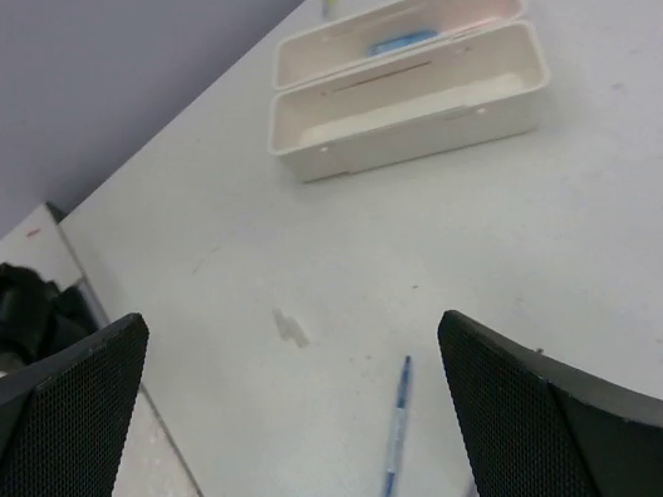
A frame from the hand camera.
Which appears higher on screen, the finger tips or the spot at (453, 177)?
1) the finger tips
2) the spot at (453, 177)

2

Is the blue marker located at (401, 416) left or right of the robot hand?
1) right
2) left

1

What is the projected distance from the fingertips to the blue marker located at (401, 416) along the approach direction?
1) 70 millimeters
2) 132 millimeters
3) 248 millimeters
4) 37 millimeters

1

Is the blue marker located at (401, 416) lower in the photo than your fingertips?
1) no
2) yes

2

